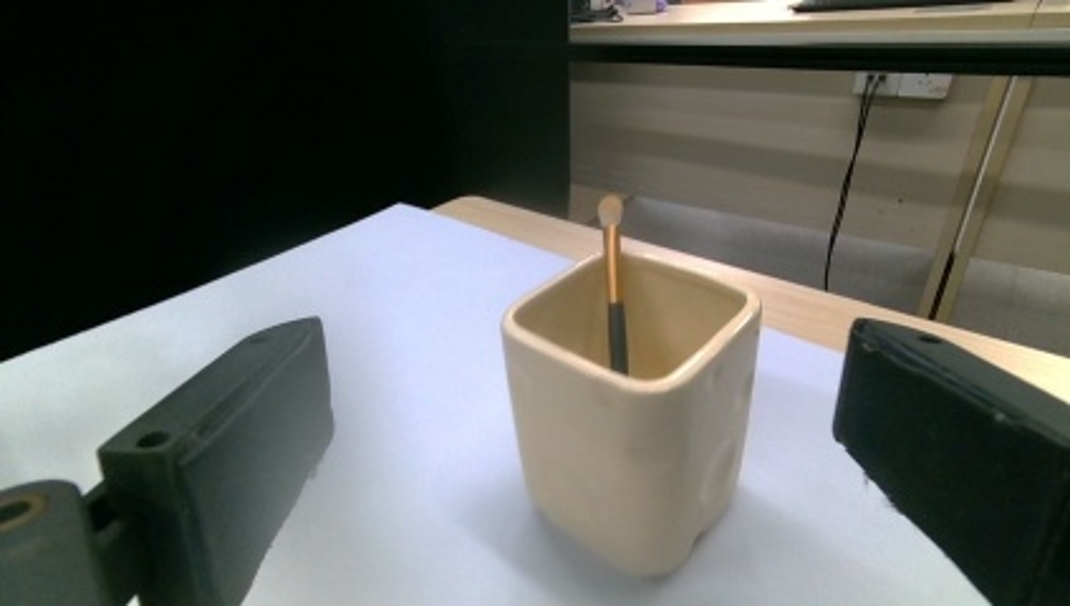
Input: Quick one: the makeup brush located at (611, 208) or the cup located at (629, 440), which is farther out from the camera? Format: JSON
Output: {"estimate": "makeup brush"}
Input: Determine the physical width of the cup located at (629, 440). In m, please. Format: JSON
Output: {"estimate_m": 0.097}
